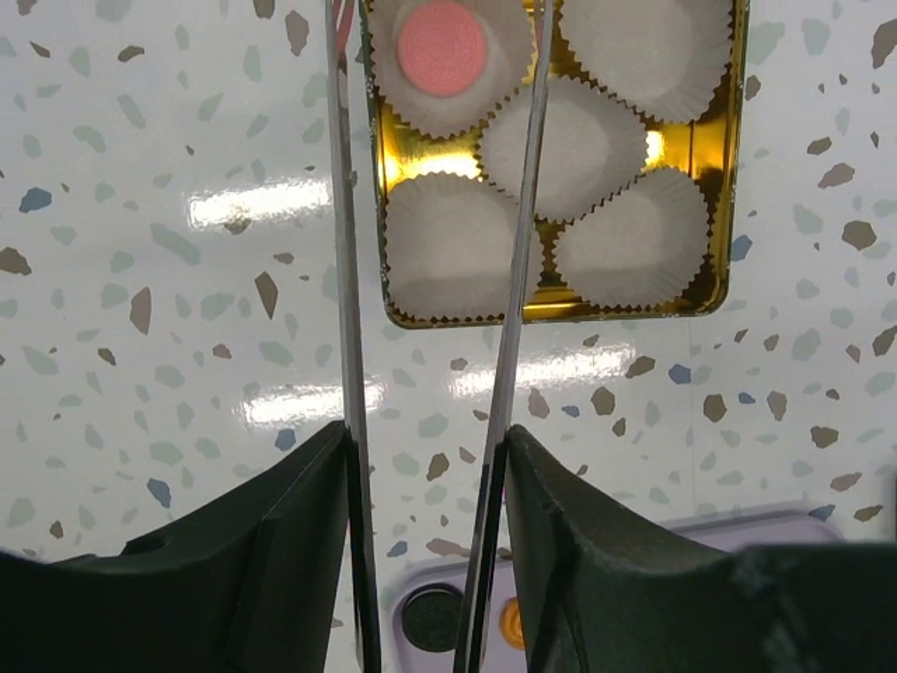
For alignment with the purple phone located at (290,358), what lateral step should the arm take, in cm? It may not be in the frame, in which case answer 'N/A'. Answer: N/A
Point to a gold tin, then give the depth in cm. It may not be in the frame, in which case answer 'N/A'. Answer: (729,168), 25.9 cm
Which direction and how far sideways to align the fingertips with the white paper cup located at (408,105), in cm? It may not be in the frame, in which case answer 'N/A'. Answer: Best guess: 1.5 cm left.
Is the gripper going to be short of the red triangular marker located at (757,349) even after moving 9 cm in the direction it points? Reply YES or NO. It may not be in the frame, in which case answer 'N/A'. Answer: N/A
